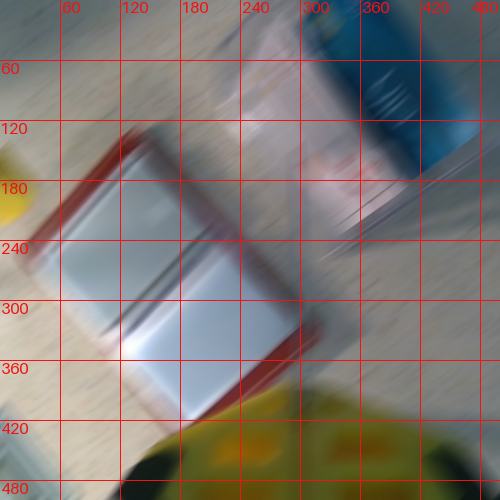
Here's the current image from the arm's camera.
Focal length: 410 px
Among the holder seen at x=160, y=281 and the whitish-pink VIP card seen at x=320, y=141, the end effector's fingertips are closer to the whitish-pink VIP card.
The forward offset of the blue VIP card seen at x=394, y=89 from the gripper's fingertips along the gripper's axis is 10.7 centimeters.
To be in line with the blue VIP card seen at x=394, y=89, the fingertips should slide 3.7 centimeters to the right.
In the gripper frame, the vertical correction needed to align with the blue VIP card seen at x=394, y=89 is 6.0 centimeters up.
